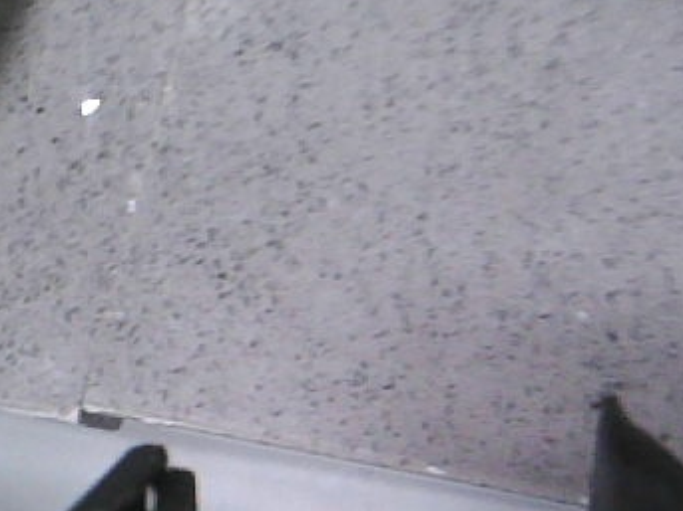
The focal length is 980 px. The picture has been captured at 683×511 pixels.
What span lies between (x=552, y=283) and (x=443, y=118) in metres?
0.056

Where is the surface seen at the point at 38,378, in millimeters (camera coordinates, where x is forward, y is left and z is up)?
(267, 81, -33)

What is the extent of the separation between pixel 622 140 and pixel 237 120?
0.356 ft

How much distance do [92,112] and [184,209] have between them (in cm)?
4.1

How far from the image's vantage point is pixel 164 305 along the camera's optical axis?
10.63 inches

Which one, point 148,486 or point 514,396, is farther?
point 514,396

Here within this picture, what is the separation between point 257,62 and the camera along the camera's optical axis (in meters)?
0.285

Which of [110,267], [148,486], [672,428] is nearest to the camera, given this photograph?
[148,486]

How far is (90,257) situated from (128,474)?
179 mm

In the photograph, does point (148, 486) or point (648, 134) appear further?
point (648, 134)

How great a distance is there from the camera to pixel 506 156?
0.893ft

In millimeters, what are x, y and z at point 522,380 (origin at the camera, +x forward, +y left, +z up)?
(257, -48, -33)

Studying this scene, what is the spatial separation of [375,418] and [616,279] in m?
0.074

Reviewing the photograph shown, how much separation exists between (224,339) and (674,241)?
0.408 feet

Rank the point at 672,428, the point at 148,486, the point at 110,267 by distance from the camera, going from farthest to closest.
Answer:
the point at 110,267 → the point at 672,428 → the point at 148,486

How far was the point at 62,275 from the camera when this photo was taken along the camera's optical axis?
27.4 cm

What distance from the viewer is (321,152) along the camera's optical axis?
0.908ft

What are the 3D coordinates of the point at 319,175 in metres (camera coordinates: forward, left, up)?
(0.275, 0.006, 0.022)

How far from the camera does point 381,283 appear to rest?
26.6 cm

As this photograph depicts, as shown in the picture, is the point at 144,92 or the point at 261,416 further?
the point at 144,92

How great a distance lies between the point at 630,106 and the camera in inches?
10.74

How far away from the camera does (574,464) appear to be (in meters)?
0.251

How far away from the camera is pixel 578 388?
0.256 m
